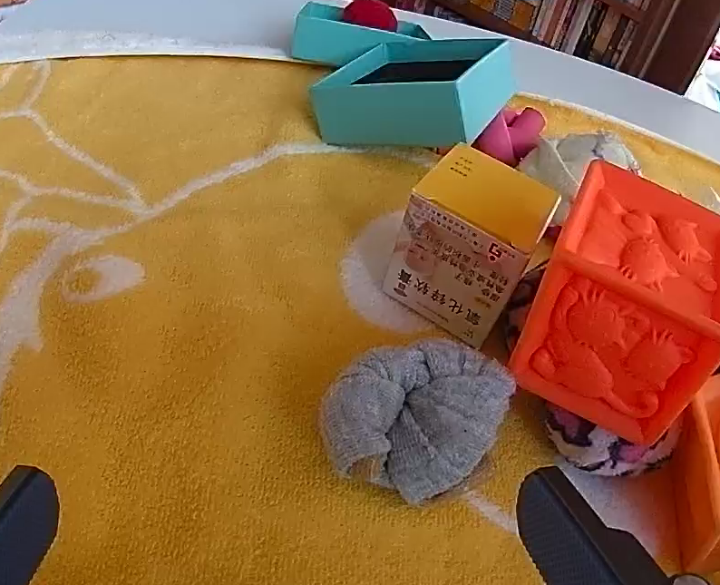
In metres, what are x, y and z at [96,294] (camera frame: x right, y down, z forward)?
(-0.094, 0.000, 0.184)

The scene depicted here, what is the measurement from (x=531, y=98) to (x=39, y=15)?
38.0 centimetres

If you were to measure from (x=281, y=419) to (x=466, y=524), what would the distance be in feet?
0.22

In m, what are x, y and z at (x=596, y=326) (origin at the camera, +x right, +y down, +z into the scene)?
(0.063, 0.009, 0.138)

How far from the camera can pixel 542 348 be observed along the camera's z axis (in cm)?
15.3

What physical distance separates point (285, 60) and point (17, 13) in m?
0.24

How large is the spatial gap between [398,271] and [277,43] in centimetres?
23.9

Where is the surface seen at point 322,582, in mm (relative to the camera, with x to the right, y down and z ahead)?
(-9, 80, 140)

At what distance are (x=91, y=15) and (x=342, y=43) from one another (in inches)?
8.22

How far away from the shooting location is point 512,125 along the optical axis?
312 mm

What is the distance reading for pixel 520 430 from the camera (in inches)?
7.43

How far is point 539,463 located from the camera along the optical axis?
18.1 centimetres

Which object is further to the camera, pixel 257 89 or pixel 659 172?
pixel 659 172

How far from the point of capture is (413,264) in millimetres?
200

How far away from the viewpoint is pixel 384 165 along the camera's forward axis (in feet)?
0.92

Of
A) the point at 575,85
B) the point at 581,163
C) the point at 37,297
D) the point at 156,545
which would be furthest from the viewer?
the point at 575,85

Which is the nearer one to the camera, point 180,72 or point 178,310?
point 178,310

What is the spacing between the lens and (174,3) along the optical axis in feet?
1.30

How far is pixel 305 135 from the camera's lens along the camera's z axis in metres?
0.28

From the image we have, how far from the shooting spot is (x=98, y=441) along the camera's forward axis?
0.493ft

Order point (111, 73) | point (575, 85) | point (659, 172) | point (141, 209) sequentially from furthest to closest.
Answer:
point (575, 85)
point (659, 172)
point (111, 73)
point (141, 209)

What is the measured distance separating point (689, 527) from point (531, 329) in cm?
9.9

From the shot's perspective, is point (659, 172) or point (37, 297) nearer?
point (37, 297)
